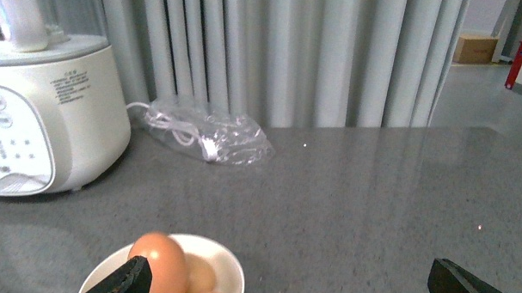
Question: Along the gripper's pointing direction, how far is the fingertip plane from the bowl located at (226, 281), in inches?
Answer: 5.0 in or so.

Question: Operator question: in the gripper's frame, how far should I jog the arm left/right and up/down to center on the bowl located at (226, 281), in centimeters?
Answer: To line the gripper up with the bowl located at (226, 281) in its own frame, it should move 3.3 cm left and 13.2 cm down.

